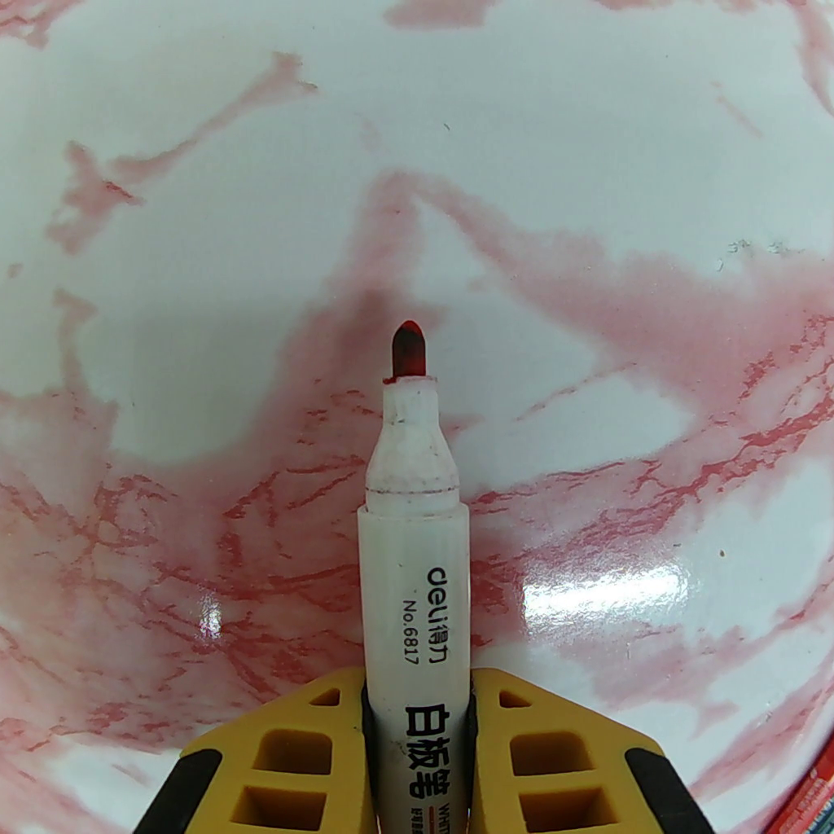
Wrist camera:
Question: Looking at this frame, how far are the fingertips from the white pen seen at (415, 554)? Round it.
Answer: 4 cm

